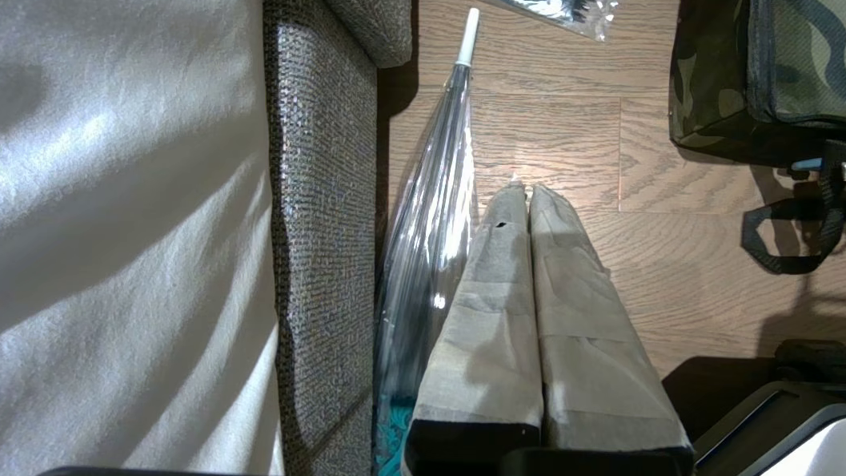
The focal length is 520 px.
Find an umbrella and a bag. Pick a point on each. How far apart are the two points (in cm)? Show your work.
Umbrella: at (435, 217), depth ≈ 55.5 cm
Bag: at (830, 58), depth ≈ 42.2 cm
Difference in the image plane ≈ 35.7 cm
Depth difference = 55.5 − 42.2 = 13.3 cm
Distance = √(difference in the image plane² + depth difference²) = √(35.7² + 13.3²) = 38.1 cm
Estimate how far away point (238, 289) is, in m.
0.231
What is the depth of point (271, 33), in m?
0.284
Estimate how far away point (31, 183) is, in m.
0.129
